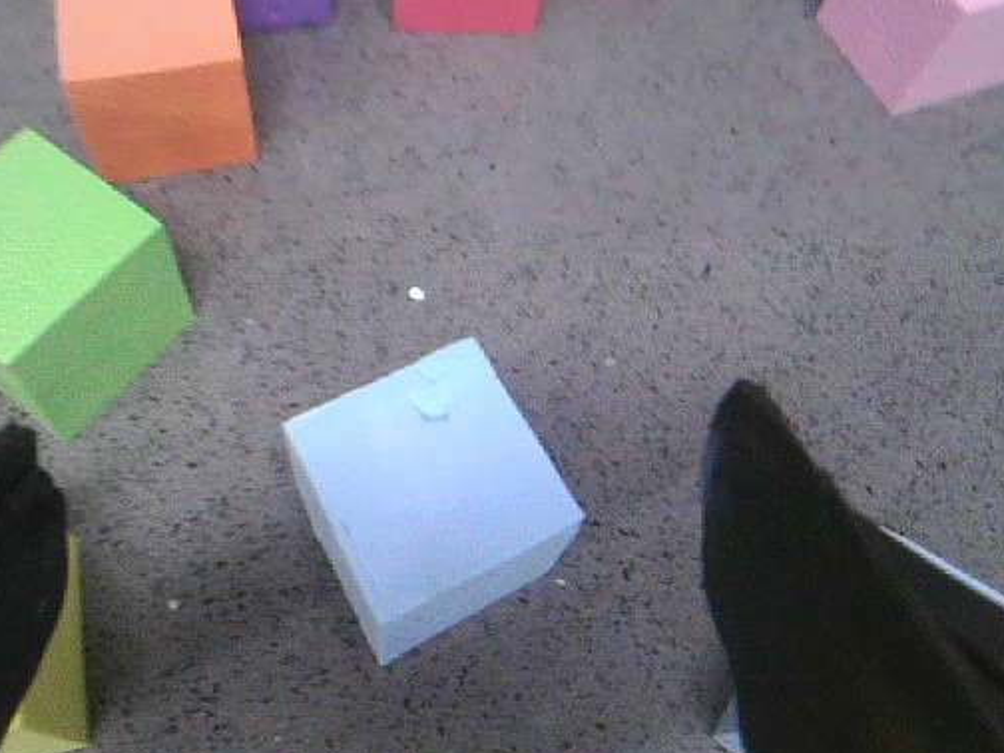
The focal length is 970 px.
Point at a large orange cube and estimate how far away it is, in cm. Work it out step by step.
Pixel: (146, 14)
Edge pixels: (59, 73), (240, 44)
Span in the image = sqrt((240 - 59)^2 + (73 - 44)^2) = 183 px
Real span ≈ 6.0 cm
Distance from the camera = focal length * real span / span in the image = 970 * 6.0 / 183 = 31.8 cm
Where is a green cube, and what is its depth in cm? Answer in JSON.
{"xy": [38, 273], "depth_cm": 28.3}
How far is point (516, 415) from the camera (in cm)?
26.8
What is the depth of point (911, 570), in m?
0.078
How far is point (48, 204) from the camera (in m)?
0.295
